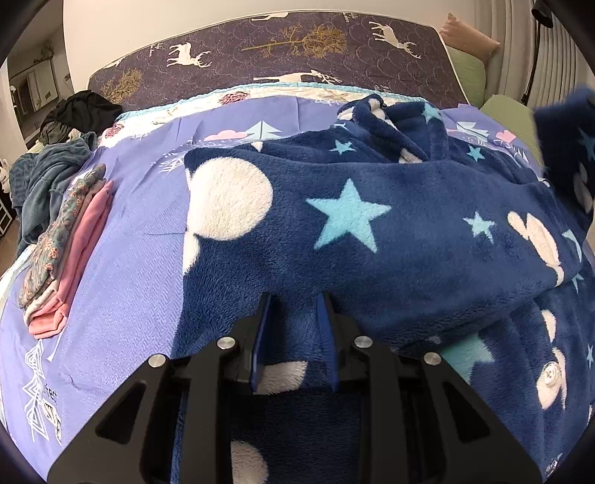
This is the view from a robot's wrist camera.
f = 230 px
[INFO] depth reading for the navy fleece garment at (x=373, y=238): 12 centimeters
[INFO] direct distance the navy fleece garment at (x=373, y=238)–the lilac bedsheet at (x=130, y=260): 18 centimeters
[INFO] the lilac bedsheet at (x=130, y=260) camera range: 15 centimeters
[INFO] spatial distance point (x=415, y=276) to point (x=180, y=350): 12 centimeters
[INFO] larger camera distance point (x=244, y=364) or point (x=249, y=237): point (x=249, y=237)
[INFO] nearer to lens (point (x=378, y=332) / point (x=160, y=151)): point (x=378, y=332)
